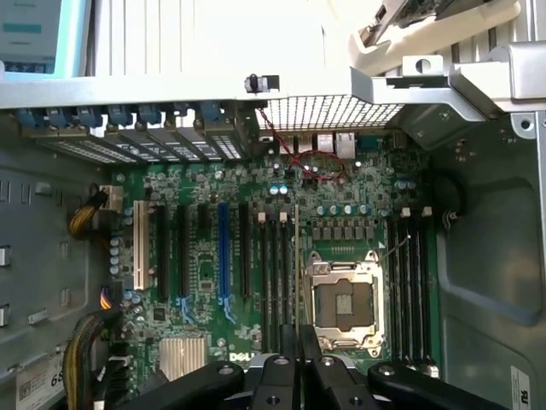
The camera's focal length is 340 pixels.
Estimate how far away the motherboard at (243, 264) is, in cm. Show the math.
True size ≈ 32.1 cm
Opposite edges: (111, 277), (434, 246)
Size in the image = √((434 - 111)² + (277 - 246)²) = 324 px
Depth = focal length × true size / size in the image = 340 × 32.1 / 324 = 33.7 cm
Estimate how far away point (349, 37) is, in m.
0.351
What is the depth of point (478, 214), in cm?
26.0
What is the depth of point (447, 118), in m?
0.216
